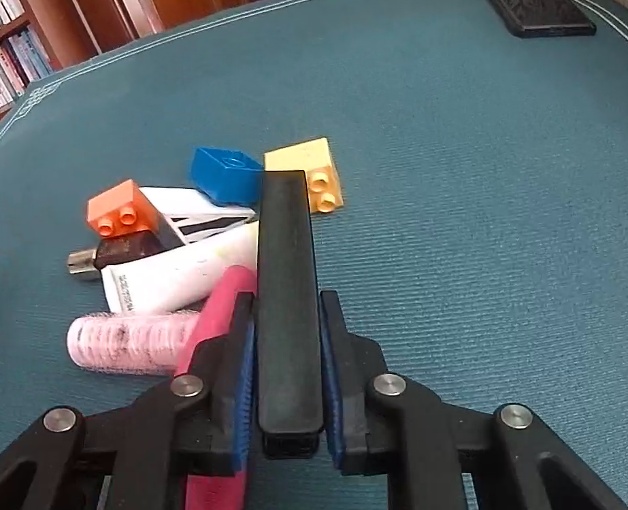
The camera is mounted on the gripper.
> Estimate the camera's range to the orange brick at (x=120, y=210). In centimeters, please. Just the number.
21.2
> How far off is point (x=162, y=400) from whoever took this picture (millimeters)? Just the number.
74
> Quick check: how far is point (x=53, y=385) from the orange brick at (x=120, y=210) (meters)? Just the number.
0.105
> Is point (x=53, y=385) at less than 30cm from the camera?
yes
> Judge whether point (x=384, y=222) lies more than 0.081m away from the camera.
yes
